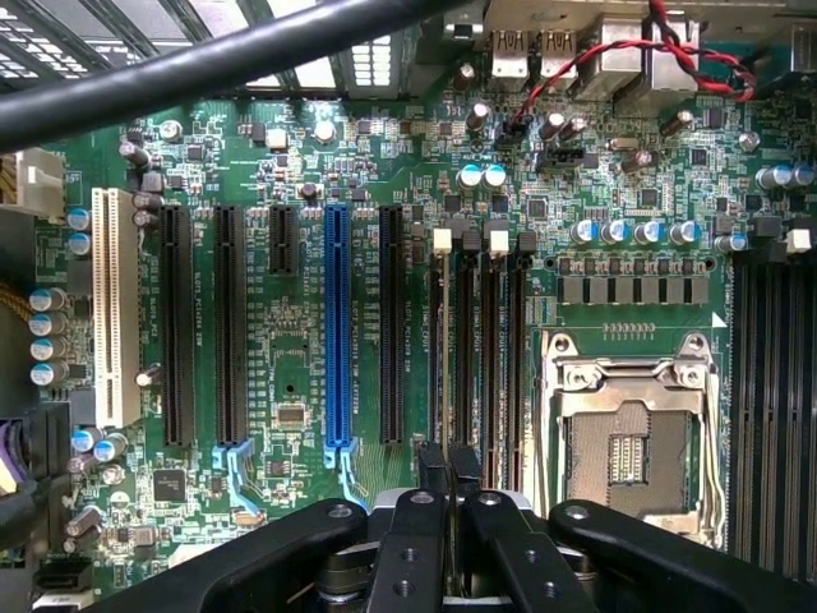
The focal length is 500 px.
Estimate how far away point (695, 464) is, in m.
0.20
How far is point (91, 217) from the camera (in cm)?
18.5
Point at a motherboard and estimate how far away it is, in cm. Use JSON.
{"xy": [296, 293], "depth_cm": 19.6}
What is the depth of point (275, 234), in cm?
18.8
